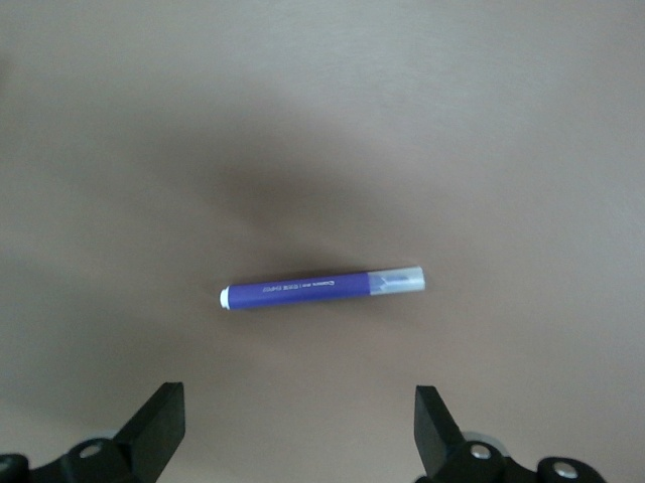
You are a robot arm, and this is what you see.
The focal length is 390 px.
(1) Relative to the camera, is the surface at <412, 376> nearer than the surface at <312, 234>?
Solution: no
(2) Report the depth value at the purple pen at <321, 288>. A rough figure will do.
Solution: Approximately 251 mm.
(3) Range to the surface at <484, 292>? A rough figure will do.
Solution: About 263 mm.
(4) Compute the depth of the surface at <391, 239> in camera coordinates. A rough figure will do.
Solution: Around 247 mm.
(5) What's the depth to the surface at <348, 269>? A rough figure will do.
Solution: Its depth is about 254 mm.
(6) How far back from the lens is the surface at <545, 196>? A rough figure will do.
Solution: Estimated at 239 mm.
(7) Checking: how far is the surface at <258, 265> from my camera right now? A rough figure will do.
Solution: Its depth is about 251 mm.
